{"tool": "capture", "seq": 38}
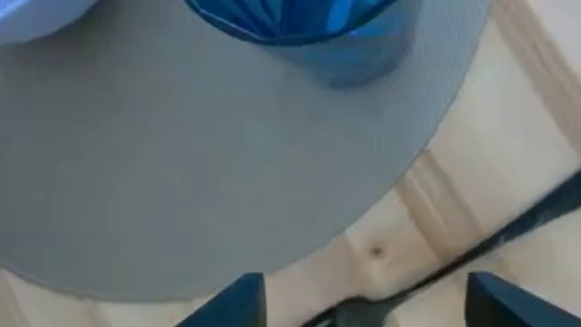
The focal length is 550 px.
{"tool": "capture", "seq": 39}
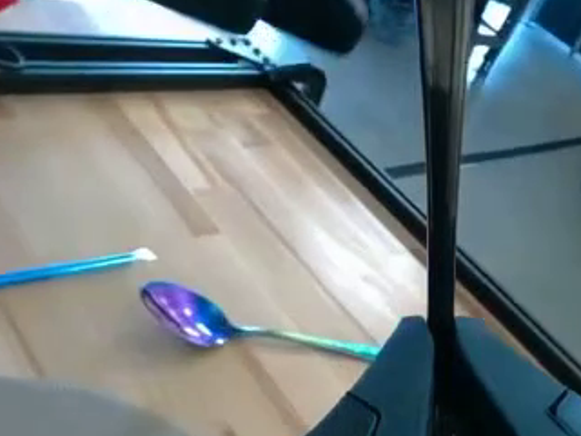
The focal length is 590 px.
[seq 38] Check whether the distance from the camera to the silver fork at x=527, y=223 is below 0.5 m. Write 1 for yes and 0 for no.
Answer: 1
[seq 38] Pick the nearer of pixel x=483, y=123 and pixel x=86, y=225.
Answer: pixel x=483, y=123
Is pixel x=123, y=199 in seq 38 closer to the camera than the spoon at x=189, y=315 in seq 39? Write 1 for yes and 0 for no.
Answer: 1
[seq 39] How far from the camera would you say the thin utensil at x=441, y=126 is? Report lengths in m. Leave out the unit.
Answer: 0.093
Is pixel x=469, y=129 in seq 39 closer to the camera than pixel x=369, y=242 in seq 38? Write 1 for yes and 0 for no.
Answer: 0
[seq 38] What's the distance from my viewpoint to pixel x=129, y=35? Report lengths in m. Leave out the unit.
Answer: 0.304
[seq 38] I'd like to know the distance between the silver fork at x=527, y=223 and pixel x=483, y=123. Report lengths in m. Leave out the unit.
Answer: 0.051
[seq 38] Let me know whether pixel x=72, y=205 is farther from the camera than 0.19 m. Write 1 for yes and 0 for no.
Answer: 1
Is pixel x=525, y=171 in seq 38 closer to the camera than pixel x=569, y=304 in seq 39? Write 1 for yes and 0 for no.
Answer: 1
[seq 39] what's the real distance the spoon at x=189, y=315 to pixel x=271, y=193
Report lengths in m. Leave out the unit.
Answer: 0.191
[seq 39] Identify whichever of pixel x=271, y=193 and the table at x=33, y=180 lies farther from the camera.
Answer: pixel x=271, y=193
